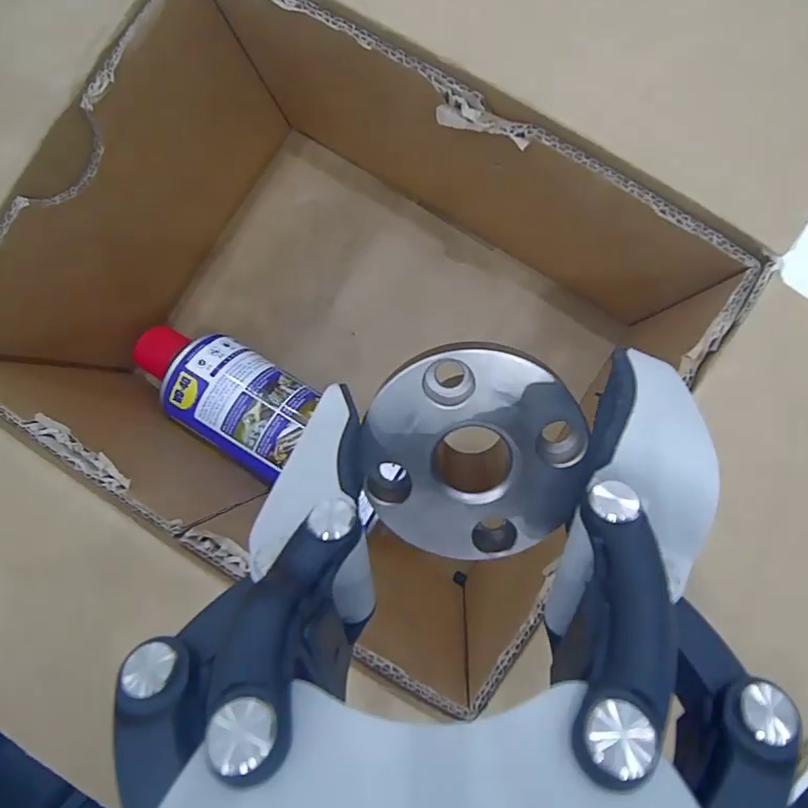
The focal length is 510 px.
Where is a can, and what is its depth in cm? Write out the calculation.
Location: (237, 392)
Opposite edges: (193, 432), (248, 347)
Size in the image = sqrt((248 - 193)**2 + (432 - 347)**2) = 101 px
Actual size ~ 6.1 cm
Depth = focal length * actual size / size in the image = 510 * 6.1 / 101 = 30.8 cm
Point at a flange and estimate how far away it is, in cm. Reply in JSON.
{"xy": [518, 397], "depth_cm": 10.6}
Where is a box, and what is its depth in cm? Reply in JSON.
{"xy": [532, 14], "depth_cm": 20.4}
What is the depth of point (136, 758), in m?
0.063
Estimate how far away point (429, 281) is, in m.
0.362
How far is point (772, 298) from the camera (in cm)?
20.0
